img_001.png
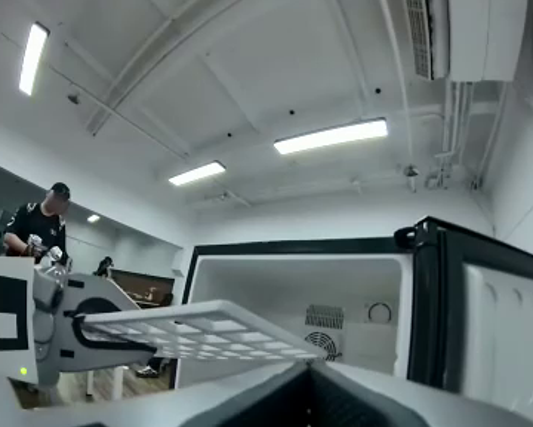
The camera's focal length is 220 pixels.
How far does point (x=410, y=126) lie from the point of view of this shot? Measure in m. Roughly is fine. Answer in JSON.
{"answer_m": 2.0}
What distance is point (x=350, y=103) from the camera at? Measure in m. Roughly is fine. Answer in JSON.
{"answer_m": 2.4}
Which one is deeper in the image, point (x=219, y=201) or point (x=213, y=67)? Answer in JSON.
{"answer": "point (x=219, y=201)"}
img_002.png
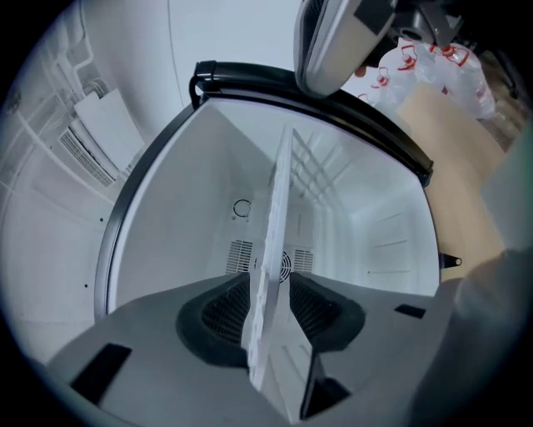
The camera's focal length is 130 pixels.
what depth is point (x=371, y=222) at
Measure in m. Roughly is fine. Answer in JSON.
{"answer_m": 0.3}
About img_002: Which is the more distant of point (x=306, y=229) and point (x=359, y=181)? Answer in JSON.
{"answer": "point (x=306, y=229)"}
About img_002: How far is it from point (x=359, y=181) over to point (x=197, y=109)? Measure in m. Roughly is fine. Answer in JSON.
{"answer_m": 0.3}
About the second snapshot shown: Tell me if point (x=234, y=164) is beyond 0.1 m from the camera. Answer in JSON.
{"answer": true}
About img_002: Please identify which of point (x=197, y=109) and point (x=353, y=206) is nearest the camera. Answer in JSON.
{"answer": "point (x=197, y=109)"}
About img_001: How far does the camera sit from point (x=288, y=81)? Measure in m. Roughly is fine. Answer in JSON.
{"answer_m": 2.4}
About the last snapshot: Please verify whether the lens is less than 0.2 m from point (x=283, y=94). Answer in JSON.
{"answer": true}
